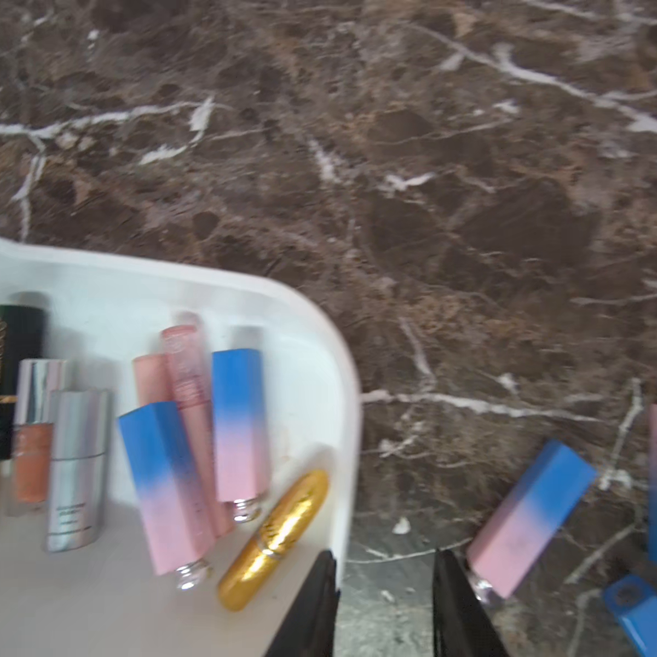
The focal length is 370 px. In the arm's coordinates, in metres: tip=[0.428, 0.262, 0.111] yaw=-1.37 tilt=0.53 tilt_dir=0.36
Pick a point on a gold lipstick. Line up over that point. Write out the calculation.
Gold lipstick: pixel (278, 535)
Going straight down, the gripper lands at: (401, 443)
Gap right in the image ≈ -0.060 m
Gap up in the image ≈ -0.038 m
Image right, in the arm's axes = (cos(yaw), sin(yaw)) = (cos(-1.37), sin(-1.37)) = (0.199, -0.980)
Image up, in the arm's axes = (-sin(yaw), cos(yaw)) = (0.980, 0.199)
Move = gap right × image right + gap up × image up = -0.060 × (0.199, -0.980) + (-0.038) × (0.980, 0.199) = (-0.049, 0.051) m
New position = tip + move = (0.428, 0.262) + (-0.049, 0.051) = (0.379, 0.313) m
Length of the move = √((-0.049)² + 0.051²) = 0.071 m
Already lined up (within 0.02 m)? 0.071 ≥ 0.02, so no
